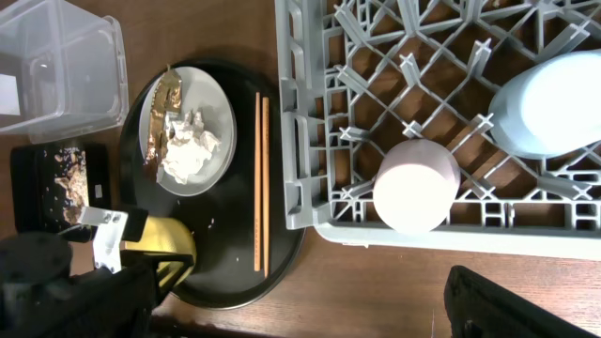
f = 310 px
Hey, how wide's the cup near column 418, row 178, in inches?

2.3

Camera-to-cup near column 418, row 178 range, in inches?

9.0

